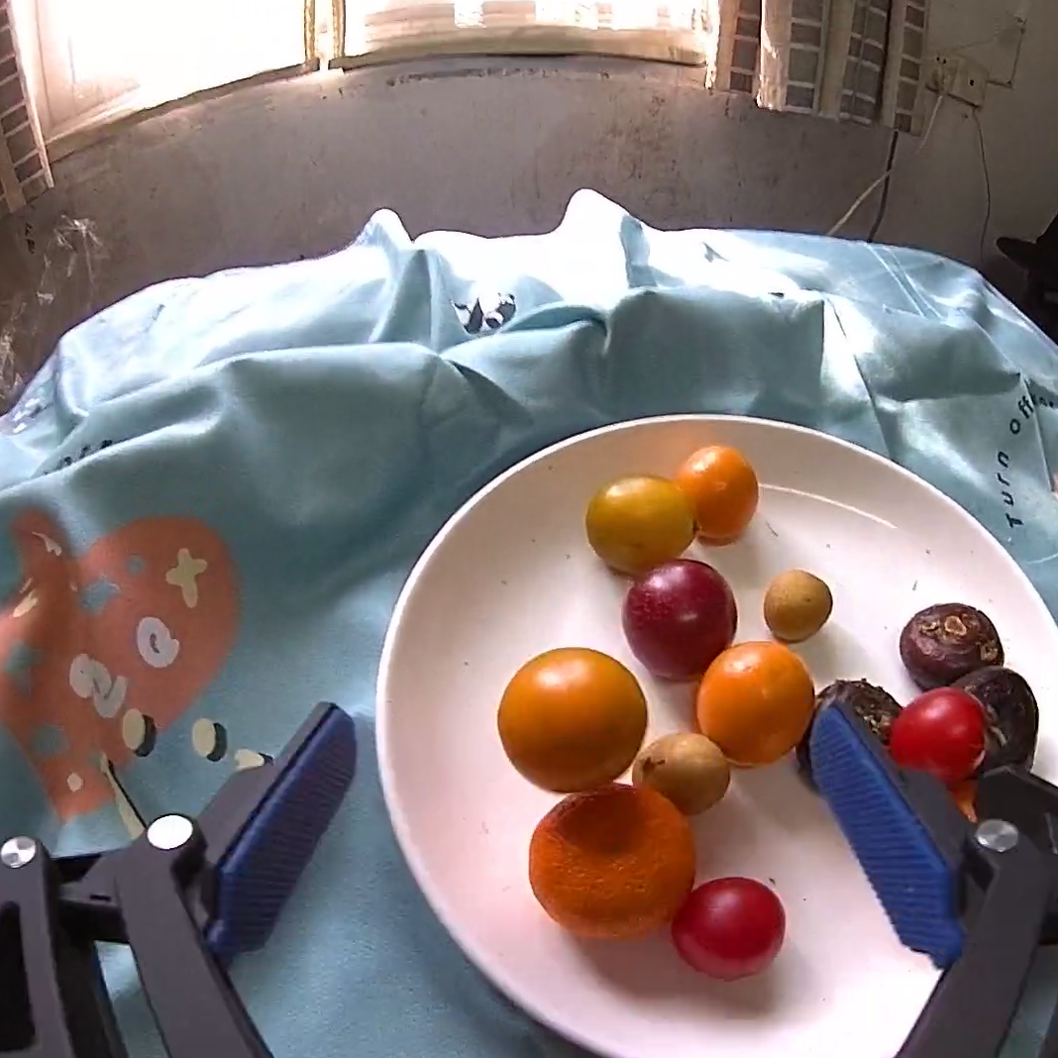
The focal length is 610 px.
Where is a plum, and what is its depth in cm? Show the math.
Position in the image: (679, 619)
Edge pixels: (636, 656), (724, 580)
Span in pixels = sqrt((724 - 636)^2 + (656 - 580)^2) = 116 px
Real span ≈ 3.8 cm
Depth = focal length * real span / span in pixels = 610 * 3.8 / 116 = 20.0 cm
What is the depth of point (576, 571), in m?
0.234
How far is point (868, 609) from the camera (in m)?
0.232
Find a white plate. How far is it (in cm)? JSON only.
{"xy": [929, 545], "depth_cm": 24.3}
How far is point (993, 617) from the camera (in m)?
0.216
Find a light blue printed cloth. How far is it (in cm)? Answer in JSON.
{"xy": [265, 446], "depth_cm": 21.8}
